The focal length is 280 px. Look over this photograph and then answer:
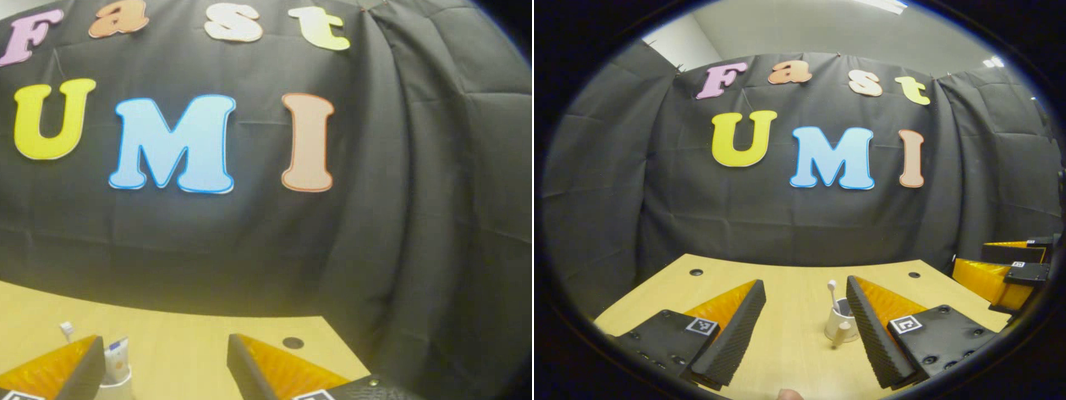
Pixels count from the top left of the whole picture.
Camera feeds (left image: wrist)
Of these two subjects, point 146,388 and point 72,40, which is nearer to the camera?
point 146,388

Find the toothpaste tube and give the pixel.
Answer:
(116, 355)

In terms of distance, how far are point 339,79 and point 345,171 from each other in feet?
1.18

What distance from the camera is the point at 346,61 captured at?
0.85 m

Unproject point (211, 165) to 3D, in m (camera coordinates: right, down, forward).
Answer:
(-0.148, -0.108, 0.741)

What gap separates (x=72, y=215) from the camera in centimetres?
67.6

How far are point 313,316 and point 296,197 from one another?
1.300 ft

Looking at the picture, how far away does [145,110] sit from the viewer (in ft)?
2.37

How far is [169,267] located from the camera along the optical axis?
0.72m

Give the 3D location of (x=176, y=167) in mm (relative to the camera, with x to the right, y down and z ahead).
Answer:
(-247, -107, 732)

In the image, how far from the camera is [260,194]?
2.488 ft

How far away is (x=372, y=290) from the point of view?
2.632 ft

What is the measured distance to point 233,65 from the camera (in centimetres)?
77.9

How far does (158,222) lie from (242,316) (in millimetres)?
404

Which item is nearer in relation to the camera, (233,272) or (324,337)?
(324,337)

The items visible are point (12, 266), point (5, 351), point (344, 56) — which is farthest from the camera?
point (344, 56)

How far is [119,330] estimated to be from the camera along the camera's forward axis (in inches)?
19.46

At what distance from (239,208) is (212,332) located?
1.225 feet
